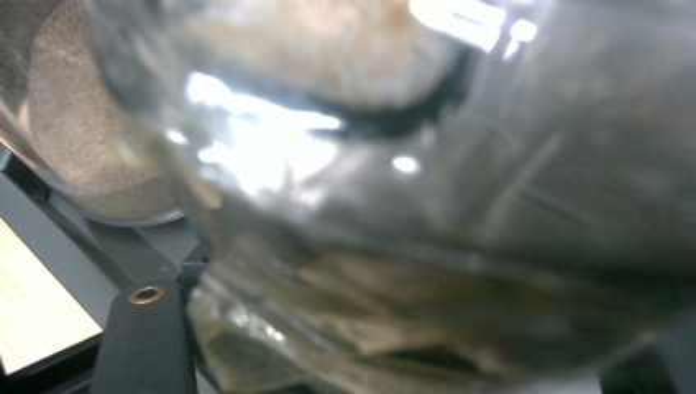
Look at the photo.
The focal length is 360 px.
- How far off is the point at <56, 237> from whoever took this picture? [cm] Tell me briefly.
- Roughly 8.5 centimetres.
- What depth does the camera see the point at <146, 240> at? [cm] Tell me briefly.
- Approximately 9.2 centimetres.
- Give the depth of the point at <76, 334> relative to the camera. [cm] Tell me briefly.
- That's 23.9 centimetres.
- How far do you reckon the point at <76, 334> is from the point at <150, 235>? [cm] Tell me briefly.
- Roughly 21.3 centimetres.
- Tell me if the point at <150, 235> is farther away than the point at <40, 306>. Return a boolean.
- false
